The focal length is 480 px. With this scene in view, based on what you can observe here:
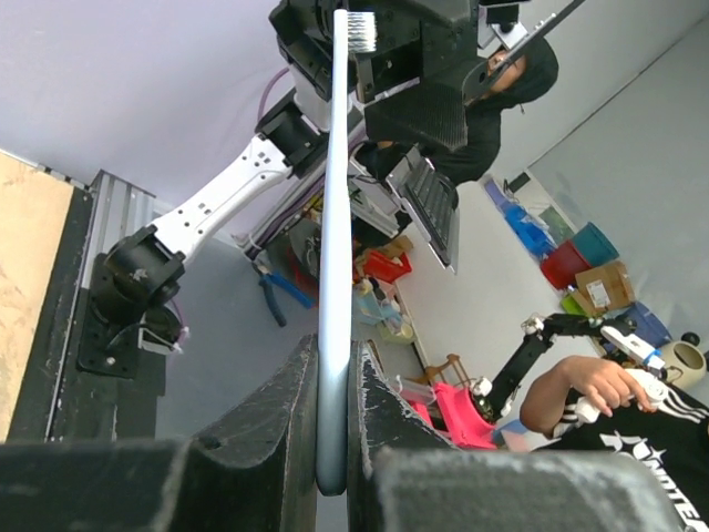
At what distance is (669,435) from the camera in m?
0.885

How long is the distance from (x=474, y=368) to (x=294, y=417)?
9.198 ft

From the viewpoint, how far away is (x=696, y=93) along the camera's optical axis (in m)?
2.561

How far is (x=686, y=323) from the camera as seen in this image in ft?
7.591

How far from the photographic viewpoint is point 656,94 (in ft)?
8.886

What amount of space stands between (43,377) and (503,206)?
2.850 metres

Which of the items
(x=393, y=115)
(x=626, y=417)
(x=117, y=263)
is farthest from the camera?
(x=626, y=417)

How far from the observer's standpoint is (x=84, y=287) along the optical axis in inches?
25.91

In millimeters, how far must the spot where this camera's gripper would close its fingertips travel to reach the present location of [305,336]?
794

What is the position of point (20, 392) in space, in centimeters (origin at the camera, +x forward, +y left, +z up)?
(51.7, 36.1, -13.7)

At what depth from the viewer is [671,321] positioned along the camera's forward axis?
7.731ft

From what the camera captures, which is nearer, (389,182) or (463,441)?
(389,182)

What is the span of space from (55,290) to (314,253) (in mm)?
505

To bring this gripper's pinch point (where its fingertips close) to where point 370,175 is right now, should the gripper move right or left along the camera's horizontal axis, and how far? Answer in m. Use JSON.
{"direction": "right", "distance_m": 0.037}

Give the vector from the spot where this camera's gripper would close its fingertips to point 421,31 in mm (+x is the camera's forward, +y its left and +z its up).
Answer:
(150, -47, 172)

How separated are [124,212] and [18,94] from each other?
21.8 cm

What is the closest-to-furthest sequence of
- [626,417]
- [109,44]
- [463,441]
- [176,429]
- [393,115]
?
[393,115], [176,429], [109,44], [626,417], [463,441]

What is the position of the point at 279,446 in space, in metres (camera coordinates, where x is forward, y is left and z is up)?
(0.069, 0.011, -0.026)

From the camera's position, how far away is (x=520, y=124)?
282.5cm

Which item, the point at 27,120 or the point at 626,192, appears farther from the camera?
the point at 626,192

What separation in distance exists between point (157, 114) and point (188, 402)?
0.452m

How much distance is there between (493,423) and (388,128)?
93.9 centimetres

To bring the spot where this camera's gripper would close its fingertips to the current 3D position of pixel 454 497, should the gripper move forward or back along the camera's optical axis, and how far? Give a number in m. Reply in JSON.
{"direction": "back", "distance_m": 0.117}

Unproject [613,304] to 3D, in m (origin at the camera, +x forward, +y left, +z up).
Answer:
(2.361, -1.298, -0.192)

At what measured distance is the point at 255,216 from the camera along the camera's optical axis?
95.5 centimetres

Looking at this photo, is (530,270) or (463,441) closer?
(463,441)

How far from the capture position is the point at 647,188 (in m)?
2.599
